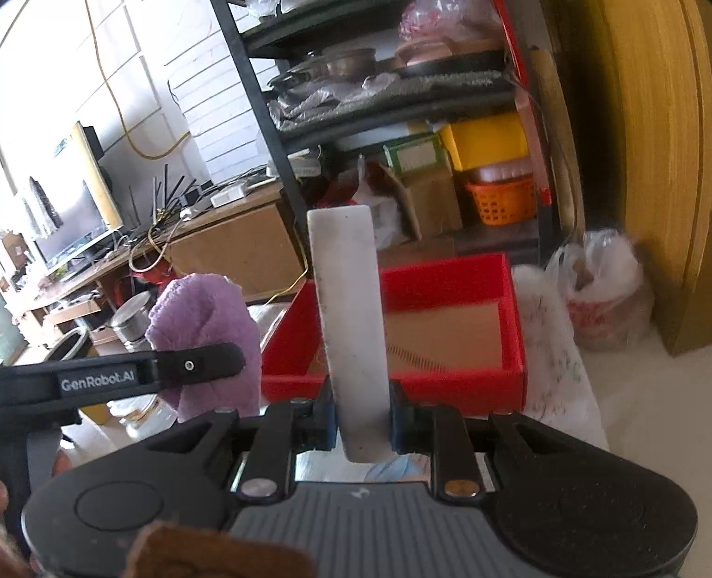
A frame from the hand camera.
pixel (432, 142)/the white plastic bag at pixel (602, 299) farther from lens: pixel (432, 142)
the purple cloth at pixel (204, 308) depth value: 18.9 centimetres
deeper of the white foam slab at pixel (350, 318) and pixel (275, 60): pixel (275, 60)
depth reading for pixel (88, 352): 85.7 centimetres
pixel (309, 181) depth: 82.3 centimetres
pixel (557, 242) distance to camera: 71.6 centimetres
